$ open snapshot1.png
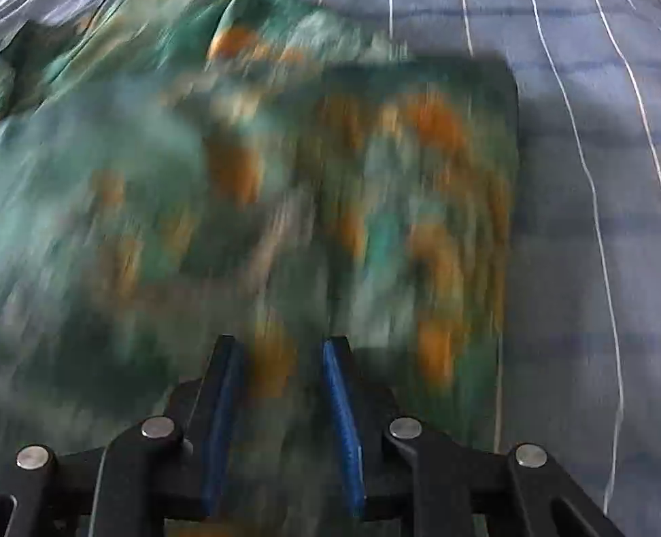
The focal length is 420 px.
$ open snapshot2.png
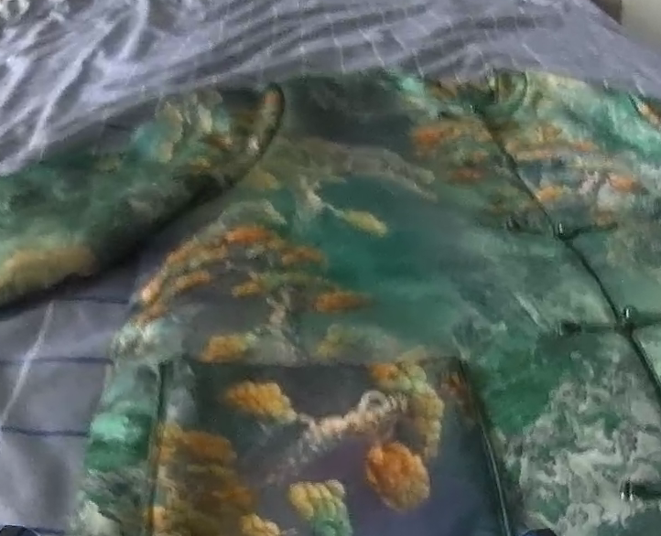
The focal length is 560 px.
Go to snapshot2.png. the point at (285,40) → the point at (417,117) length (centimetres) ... 39
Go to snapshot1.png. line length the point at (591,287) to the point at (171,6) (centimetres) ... 29
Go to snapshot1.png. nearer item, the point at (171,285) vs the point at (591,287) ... point at (171,285)
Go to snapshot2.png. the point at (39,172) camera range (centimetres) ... 41
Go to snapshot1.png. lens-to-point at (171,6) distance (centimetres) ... 22
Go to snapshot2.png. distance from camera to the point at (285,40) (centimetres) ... 80
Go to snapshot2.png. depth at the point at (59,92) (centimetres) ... 69
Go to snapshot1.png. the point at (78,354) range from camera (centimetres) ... 12
